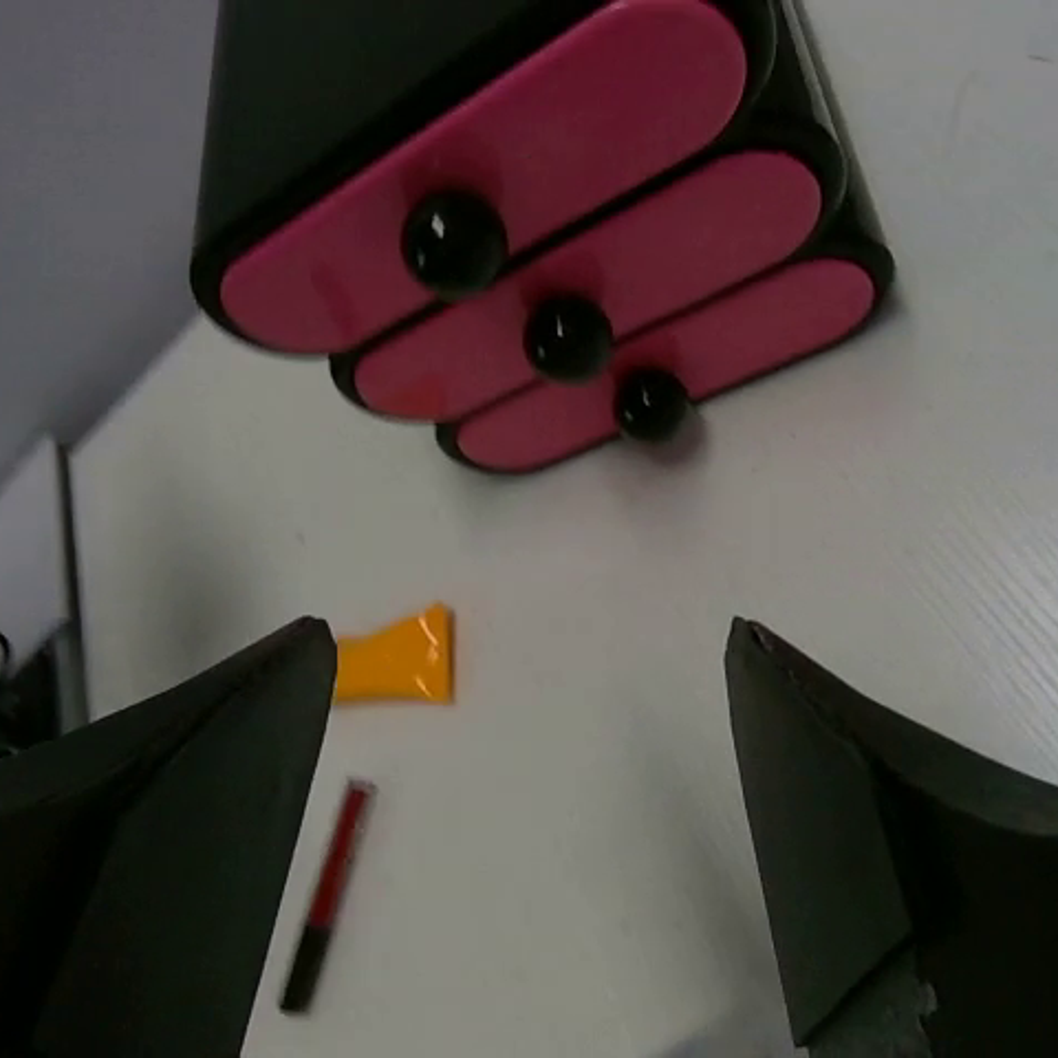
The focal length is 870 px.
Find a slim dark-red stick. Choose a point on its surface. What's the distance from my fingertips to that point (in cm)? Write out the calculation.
Where the fingertips would meet: at (530, 638), depth: about 14.9 cm
Slim dark-red stick: at (309, 957), depth: about 38.5 cm
Forward = object depth - fingertip depth = 38.5 - 14.9 = 23.6 cm
Right of the fingertips: about -10.9 cm
Down from the fingertips: about 17.0 cm
Straight-line distance = sqrt(forward^2 + right^2 + down^2) = sqrt(23.6^2 + (-10.9)^2 + 17.0^2) = 31.1 cm
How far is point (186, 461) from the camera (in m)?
0.598
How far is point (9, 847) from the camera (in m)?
0.063
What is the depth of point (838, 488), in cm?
31.8
